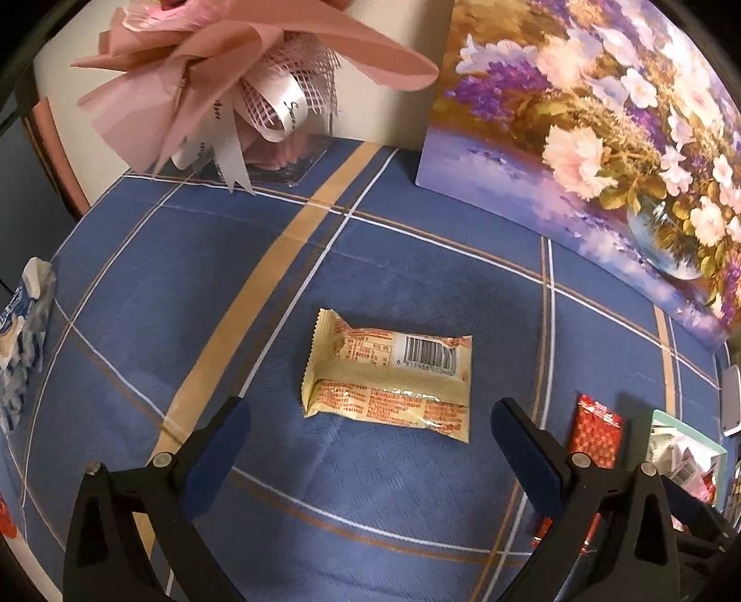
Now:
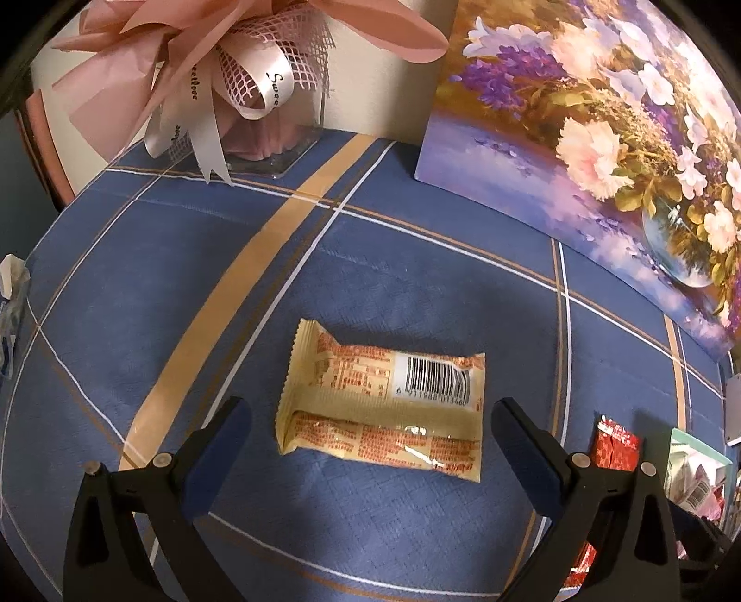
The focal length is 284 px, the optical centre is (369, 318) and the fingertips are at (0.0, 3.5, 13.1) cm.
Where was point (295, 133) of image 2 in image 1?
[307, 143]
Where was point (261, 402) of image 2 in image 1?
[287, 376]
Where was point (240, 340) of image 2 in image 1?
[269, 326]
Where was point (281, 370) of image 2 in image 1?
[305, 349]
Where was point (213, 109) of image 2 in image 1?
[235, 128]
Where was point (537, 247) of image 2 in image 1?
[527, 244]
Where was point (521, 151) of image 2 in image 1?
[510, 158]
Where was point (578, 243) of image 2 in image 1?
[566, 240]
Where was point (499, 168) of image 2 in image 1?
[491, 174]
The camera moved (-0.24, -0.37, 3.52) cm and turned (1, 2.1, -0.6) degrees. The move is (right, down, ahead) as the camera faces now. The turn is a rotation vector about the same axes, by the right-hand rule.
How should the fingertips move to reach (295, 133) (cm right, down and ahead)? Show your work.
Match in image 1: (307, 143)
Lens distortion: too large to triangulate
Depth ~ 23.0 cm
Right of the camera ~ -7.3 cm
Down from the camera ~ -18.2 cm
Offset = (right, down, depth) - fingertips = (-7.3, -18.2, 23.0) - (0.0, 3.5, 13.1) = (-7.3, -21.7, 9.9) cm
Would the fingertips close on that exact spot? no
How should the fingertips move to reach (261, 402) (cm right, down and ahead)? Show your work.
Match in image 1: (287, 376)
Lens distortion: too large to triangulate
Depth ~ 13.7 cm
Right of the camera ~ -5.7 cm
Down from the camera ~ 4.4 cm
Offset = (right, down, depth) - fingertips = (-5.7, 4.4, 13.7) - (0.0, 3.5, 13.1) = (-5.7, 0.9, 0.6) cm
Would the fingertips close on that exact spot? no
